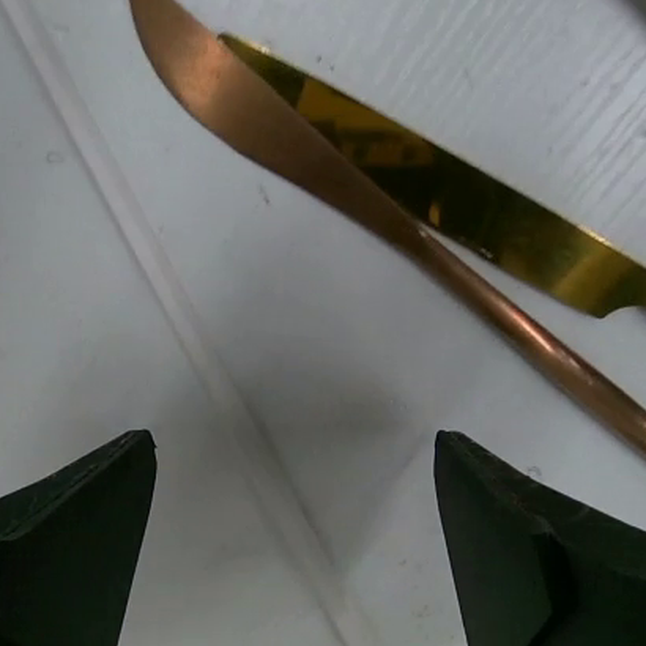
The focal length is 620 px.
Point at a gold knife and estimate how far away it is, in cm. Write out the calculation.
Pixel: (538, 246)
Endpoints: (496, 264), (531, 200)
Size in the image = sqrt((531 - 496)^2 + (264 - 200)^2) = 73 px
Physical size: about 1.5 cm
Distance from the camera = focal length * physical size / size in the image = 620 * 1.5 / 73 = 12.7 cm
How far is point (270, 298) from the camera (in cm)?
14.3
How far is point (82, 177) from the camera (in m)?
0.132
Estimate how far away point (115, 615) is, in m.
0.123
